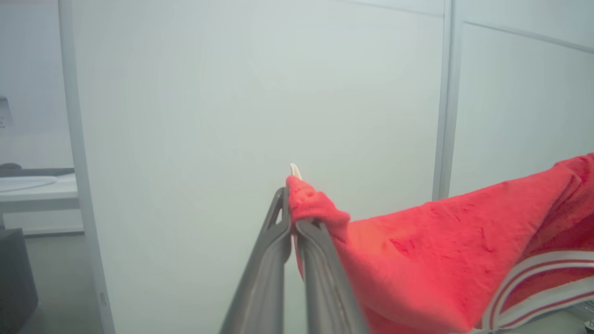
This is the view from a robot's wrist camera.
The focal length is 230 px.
What's the depth of the point at (159, 35) in this frame, in cm? Tell me briefly. The point at (159, 35) sits 44 cm from the camera.
How far back from the lens is the point at (273, 33), in cm? Use a full sentence. Along the camera's viewing axis, the point at (273, 33) is 49 cm out.
Can you tell me which is farther away, the point at (529, 96) or the point at (359, 111)? Use a full sentence. When the point at (529, 96) and the point at (359, 111) are compared by camera distance, the farther is the point at (529, 96).
Report the point-to-point distance between the point at (529, 96) and the point at (359, 111). (in cm) Use a full sentence. The direct distance between the point at (529, 96) and the point at (359, 111) works out to 60 cm.
How far into the scene is the point at (221, 155), counting from the camera, in cm? Use a full sentence. From the look of it, the point at (221, 155) is 52 cm from the camera.
Along the viewing direction, how far away is the point at (506, 34), in cm? Use a full sentence. The camera sees the point at (506, 34) at a depth of 60 cm.
How much distance separates the camera from the point at (450, 59), in cm? Use a full sentence. From the look of it, the point at (450, 59) is 58 cm from the camera.
